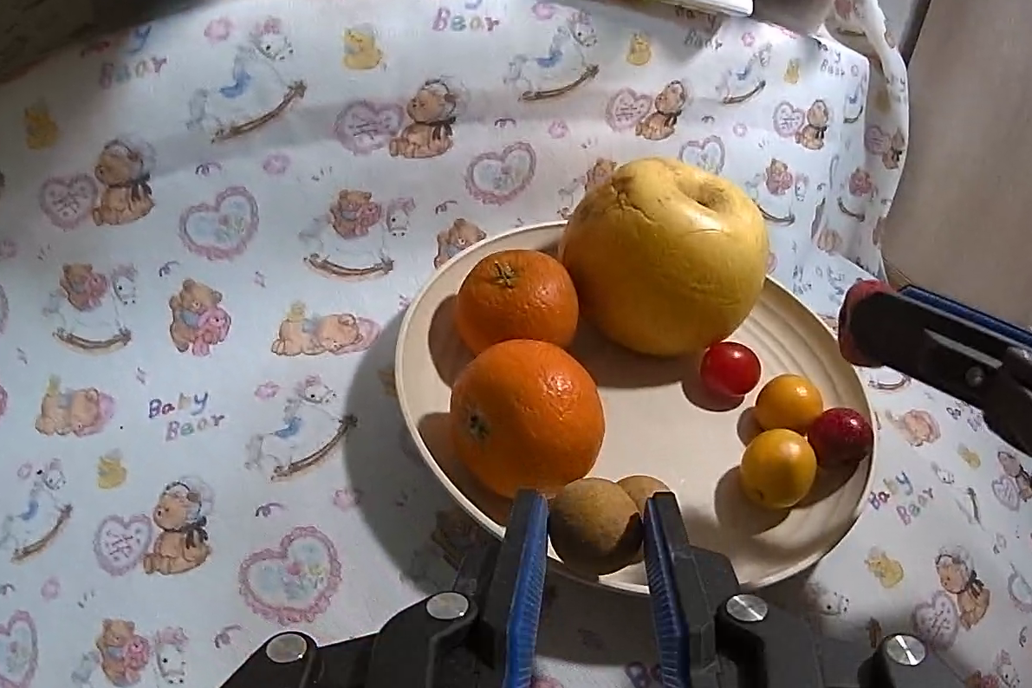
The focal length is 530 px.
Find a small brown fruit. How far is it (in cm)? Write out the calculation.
Location: (593, 519)
Endpoints: (582, 479), (605, 573)
Size in the image = √((605 - 582)² + (573 - 479)²) = 97 px
Actual size ≈ 2.3 cm
Distance = focal length × actual size / size in the image = 530 × 2.3 / 97 = 12.6 cm
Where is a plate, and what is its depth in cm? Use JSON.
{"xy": [666, 430], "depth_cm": 20.8}
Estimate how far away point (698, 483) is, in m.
0.19
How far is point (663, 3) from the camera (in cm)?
21.4
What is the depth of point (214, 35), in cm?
12.3
